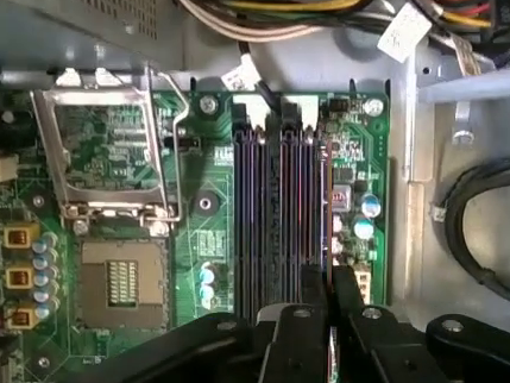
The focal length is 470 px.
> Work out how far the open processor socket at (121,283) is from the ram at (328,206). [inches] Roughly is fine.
about 4 inches
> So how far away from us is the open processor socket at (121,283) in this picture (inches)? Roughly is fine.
about 8 inches
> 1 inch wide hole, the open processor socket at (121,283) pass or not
no
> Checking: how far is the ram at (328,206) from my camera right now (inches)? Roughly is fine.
about 8 inches
